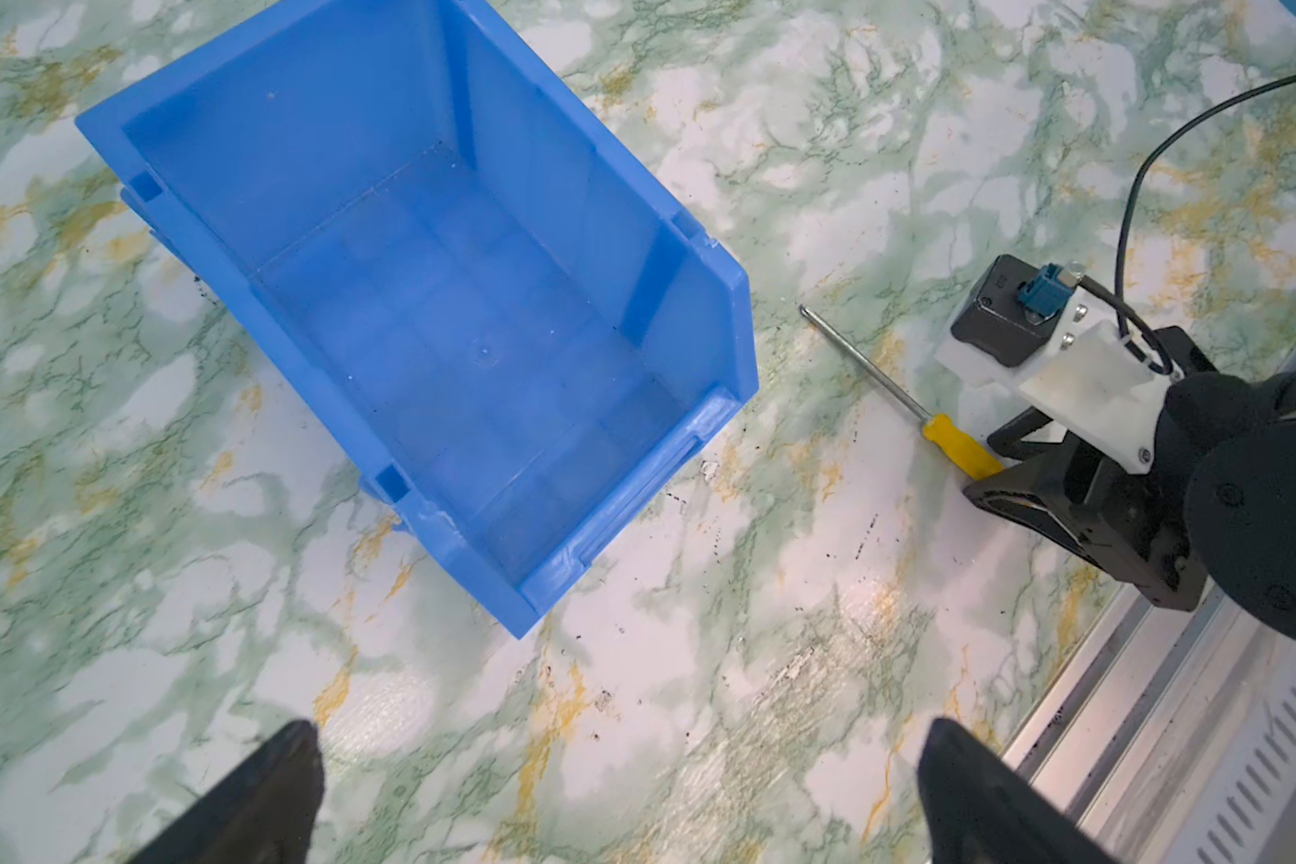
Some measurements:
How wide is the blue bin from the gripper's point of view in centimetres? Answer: 15.1
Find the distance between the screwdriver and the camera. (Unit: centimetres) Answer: 34.7
